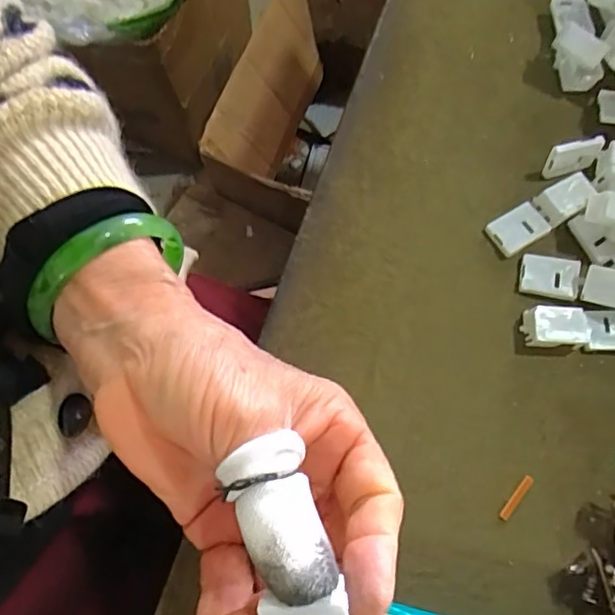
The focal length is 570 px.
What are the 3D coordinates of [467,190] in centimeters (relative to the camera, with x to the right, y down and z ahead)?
(8.1, -5.9, 28.6)

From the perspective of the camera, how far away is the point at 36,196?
0.790 ft

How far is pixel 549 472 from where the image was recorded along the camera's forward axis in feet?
0.819

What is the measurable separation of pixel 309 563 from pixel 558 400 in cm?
15.3

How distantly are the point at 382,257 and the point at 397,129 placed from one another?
0.074 metres

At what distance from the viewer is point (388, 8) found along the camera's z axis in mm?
329

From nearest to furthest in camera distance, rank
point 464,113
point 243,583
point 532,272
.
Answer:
point 243,583 → point 532,272 → point 464,113

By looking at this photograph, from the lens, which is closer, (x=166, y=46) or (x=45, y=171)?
(x=45, y=171)

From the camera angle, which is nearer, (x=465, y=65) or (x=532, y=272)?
(x=532, y=272)

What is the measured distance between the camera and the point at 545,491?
0.812ft

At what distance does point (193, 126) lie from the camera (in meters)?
0.939

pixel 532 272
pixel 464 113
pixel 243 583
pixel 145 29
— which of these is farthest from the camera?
pixel 145 29

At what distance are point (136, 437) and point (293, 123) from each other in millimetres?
721

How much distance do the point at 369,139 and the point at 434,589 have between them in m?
0.216

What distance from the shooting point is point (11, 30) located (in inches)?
10.59

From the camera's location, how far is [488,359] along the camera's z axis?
26.6cm

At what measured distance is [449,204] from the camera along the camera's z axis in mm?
283

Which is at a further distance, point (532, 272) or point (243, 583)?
point (532, 272)

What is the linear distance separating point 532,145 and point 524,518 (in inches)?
7.38

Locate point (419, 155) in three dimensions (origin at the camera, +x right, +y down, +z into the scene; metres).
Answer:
(0.058, -0.078, 0.292)

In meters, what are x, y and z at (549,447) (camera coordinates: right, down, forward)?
(0.108, 0.063, 0.252)

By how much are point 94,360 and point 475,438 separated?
0.543 feet

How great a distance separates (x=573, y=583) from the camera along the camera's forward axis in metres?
0.233
